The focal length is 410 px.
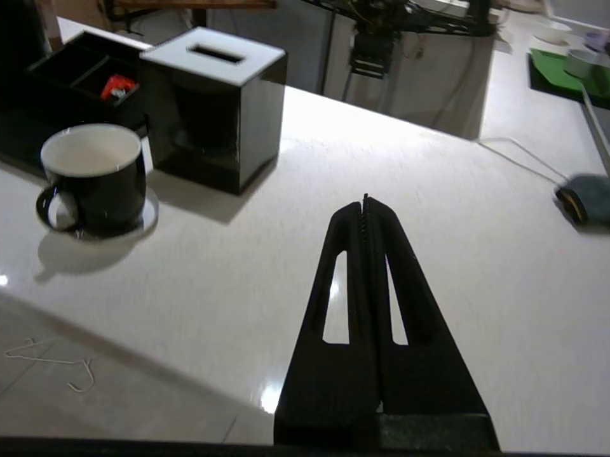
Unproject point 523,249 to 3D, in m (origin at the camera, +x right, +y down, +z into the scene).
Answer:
(0.266, 0.026, 0.482)

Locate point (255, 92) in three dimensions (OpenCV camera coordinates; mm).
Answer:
(-54, -150, 461)

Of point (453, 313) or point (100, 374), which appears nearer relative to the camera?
point (453, 313)

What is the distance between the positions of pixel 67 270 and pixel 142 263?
0.066m

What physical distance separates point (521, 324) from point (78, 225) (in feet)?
1.485

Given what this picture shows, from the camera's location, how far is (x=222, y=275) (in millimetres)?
415

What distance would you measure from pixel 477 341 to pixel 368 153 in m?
0.322

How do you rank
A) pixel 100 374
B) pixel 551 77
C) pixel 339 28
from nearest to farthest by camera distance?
pixel 551 77 → pixel 100 374 → pixel 339 28

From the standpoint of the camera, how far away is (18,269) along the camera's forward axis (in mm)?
396

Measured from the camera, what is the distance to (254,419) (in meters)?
0.315

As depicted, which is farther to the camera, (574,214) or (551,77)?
(551,77)

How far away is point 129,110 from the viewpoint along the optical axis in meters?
0.571

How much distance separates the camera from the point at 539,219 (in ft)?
1.736

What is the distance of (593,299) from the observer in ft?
1.420

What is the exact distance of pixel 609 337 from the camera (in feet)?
1.303

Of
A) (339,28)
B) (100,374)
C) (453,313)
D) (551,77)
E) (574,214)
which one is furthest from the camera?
(339,28)

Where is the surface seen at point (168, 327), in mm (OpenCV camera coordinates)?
(-119, 88, 367)

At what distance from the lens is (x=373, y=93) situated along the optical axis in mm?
1700

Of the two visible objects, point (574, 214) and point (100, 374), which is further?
point (100, 374)

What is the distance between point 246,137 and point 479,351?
33.4 cm

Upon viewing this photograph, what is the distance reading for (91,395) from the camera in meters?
1.203

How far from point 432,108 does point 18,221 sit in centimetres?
170.4

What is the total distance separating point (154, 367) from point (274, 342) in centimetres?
10.0
